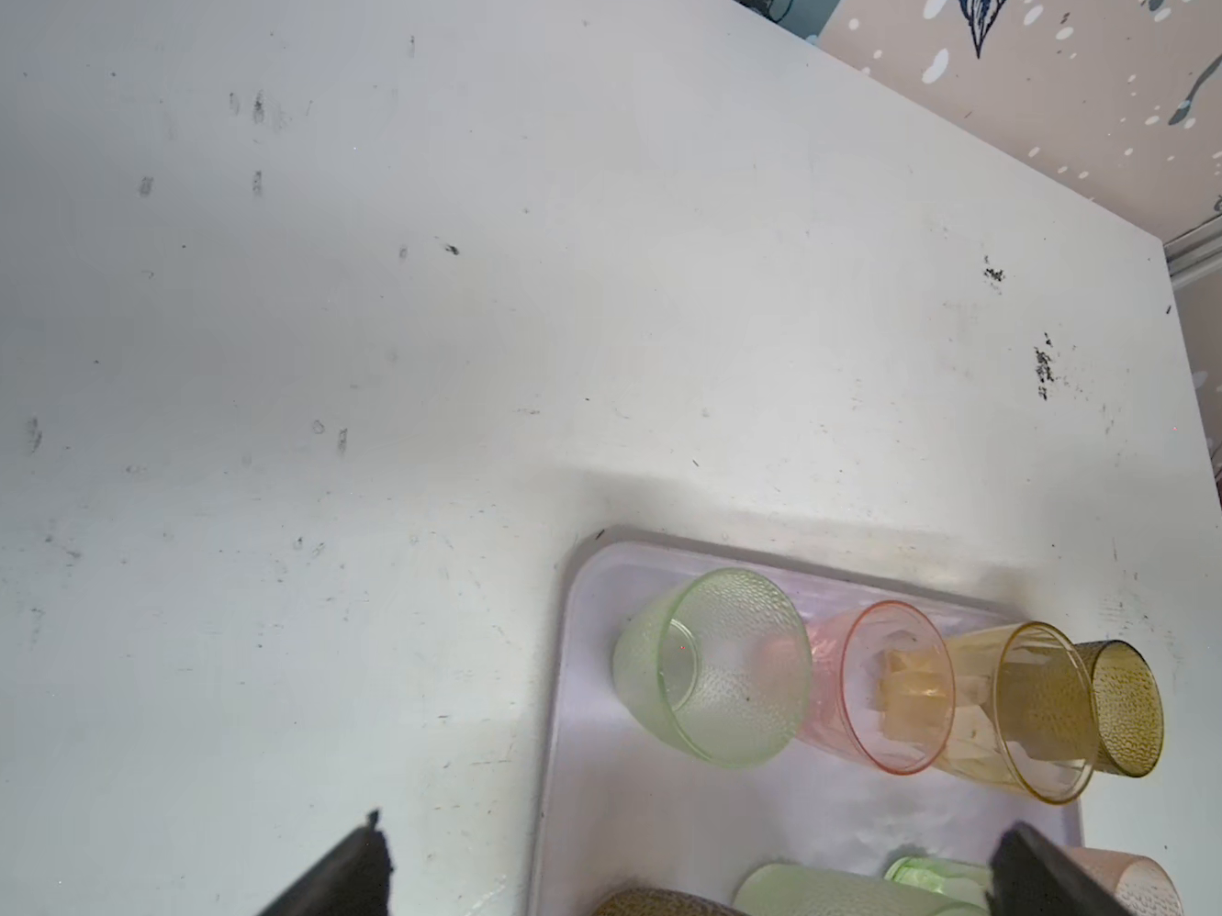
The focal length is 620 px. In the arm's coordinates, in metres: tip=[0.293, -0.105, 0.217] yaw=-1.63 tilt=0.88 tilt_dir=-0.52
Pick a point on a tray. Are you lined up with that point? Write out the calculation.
Tray: at (646, 819)
Spot straight below the gripper: (453, 762)
Gap right in the image ≈ 0.091 m
Gap up in the image ≈ -0.028 m
Image right, in the arm's axes = (cos(yaw), sin(yaw)) = (cos(-1.63), sin(-1.63)) = (-0.059, -0.998)
Image up, in the arm's axes = (-sin(yaw), cos(yaw)) = (0.998, -0.059)
Move = gap right × image right + gap up × image up = 0.091 × (-0.059, -0.998) + (-0.028) × (0.998, -0.059) = (-0.033, -0.089) m
Goal = tip + move = (0.293, -0.105) + (-0.033, -0.089) = (0.260, -0.194) m
Distance to move = √((-0.033)² + (-0.089)²) = 0.095 m
Lined up (within 0.02 m)? 0.095 ≥ 0.02, so no
